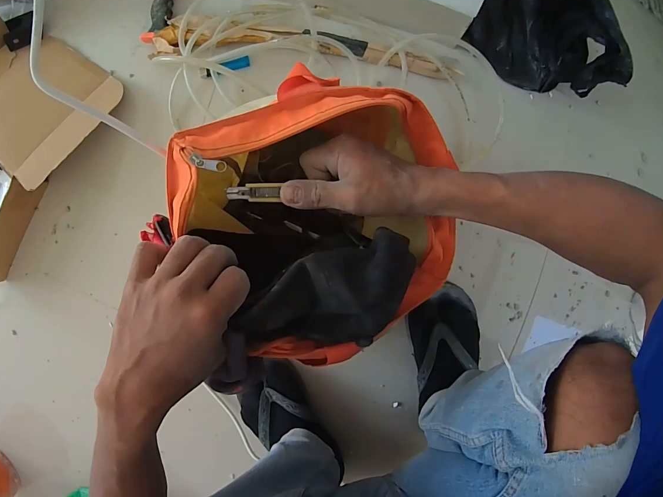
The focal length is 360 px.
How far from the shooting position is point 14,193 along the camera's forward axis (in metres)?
0.417

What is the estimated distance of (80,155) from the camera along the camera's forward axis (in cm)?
49.6

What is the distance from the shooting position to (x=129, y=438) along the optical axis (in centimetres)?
20.5

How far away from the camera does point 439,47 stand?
49.5 cm

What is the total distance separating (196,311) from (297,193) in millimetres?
131

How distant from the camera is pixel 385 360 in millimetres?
538

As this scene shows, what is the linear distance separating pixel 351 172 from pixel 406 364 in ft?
1.184

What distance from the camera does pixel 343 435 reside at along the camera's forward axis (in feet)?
1.794

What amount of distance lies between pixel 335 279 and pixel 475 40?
458mm

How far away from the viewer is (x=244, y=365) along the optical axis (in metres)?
0.273

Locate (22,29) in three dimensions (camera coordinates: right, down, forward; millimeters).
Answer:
(-586, -453, 415)

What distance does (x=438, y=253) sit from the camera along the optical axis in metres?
0.339

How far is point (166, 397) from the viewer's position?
0.699ft

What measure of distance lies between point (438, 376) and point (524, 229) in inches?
11.91

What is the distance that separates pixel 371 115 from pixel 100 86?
0.452 m

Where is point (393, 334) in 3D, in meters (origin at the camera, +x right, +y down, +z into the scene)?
(0.097, 0.128, 0.532)

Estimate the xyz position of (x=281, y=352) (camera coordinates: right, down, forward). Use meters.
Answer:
(-0.040, 0.089, 0.300)

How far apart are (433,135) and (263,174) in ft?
0.807
